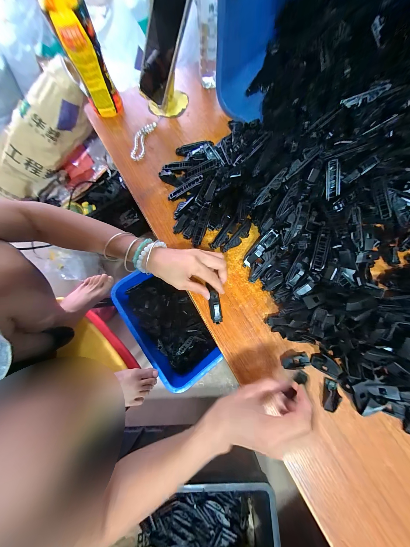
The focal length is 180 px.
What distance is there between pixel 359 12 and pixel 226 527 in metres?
1.417

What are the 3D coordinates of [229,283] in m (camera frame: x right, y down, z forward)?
(0.044, 0.017, 0.318)

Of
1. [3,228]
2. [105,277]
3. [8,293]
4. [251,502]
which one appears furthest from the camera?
[251,502]

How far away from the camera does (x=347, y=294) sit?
0.265 meters

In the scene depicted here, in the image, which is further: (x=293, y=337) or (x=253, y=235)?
(x=253, y=235)

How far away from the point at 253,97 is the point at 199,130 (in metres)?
0.158

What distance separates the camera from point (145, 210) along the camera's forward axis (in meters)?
0.358

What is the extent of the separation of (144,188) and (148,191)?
0.035 ft

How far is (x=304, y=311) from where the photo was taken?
26.6 cm

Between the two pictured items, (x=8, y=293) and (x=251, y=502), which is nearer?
(x=8, y=293)

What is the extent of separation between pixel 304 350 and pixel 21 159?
1.016 meters

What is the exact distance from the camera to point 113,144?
1.319 ft

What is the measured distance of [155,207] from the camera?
0.359 m

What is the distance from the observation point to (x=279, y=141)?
1.021 ft

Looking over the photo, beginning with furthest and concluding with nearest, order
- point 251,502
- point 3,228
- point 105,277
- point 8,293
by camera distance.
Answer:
point 251,502 → point 105,277 → point 3,228 → point 8,293

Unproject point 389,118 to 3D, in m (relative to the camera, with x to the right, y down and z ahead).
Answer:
(0.336, -0.280, 0.323)

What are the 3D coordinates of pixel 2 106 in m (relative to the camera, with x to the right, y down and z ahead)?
(-0.970, -0.803, 0.852)

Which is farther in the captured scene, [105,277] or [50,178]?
[50,178]

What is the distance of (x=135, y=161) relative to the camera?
0.387 meters

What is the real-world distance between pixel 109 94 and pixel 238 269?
0.475m

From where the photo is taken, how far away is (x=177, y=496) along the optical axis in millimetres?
623

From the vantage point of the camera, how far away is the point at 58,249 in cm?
87.1

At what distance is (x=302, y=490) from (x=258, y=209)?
0.414 m
